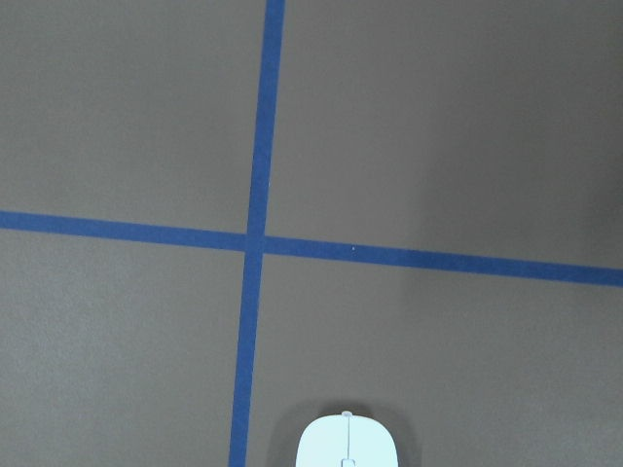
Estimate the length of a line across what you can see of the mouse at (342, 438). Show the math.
Actual size ≈ 5.2 cm
Opposite edges: (301, 438), (392, 438)
Size in the image = 392 - 301 = 91 px
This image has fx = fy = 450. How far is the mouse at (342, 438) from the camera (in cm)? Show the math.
Depth = focal length × actual size / size in the image = 450 × 5.2 / 91 = 25.7 cm
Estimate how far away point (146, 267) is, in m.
0.260
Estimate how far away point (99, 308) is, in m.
0.264
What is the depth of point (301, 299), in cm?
26.1
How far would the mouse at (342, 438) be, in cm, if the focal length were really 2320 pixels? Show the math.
Depth = focal length × actual size / size in the image = 2320 × 5.2 / 91 = 132.6 cm
